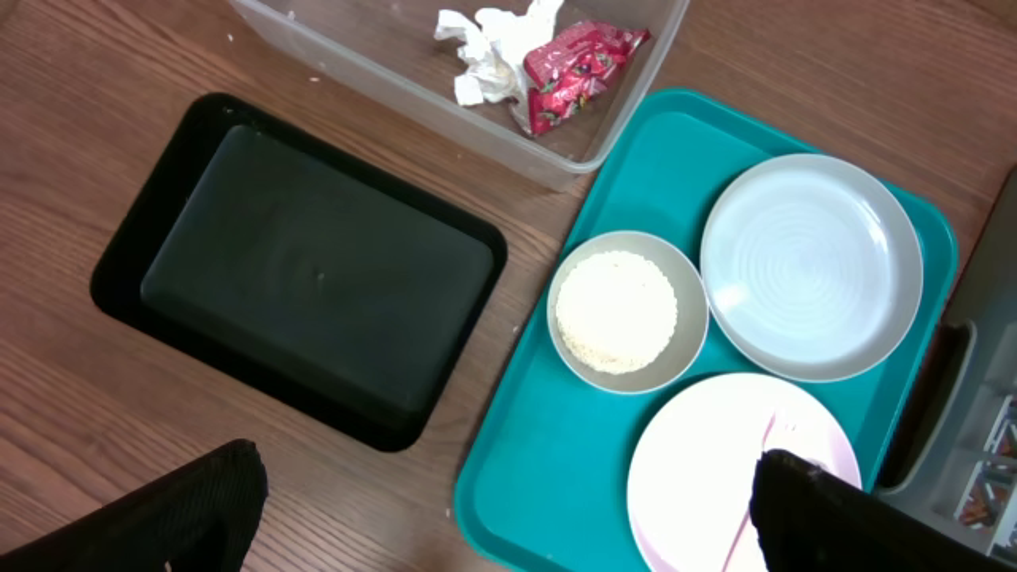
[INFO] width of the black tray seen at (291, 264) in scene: 11 inches
